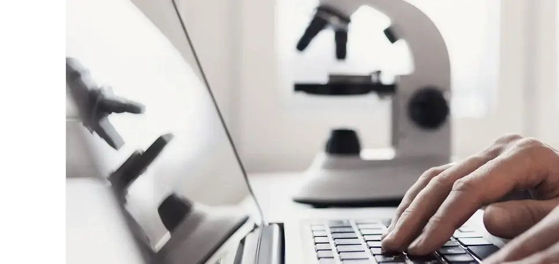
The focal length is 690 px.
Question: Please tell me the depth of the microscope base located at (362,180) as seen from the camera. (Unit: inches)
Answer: The depth is 29 in.

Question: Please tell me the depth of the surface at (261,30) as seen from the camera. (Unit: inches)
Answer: The depth is 38 in.

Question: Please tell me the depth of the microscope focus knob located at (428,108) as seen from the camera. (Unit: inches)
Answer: The depth is 30 in.

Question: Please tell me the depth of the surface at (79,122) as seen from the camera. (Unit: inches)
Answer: The depth is 17 in.

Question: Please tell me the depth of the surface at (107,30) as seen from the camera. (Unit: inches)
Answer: The depth is 17 in.

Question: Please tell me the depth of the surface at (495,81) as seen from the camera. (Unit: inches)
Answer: The depth is 41 in.

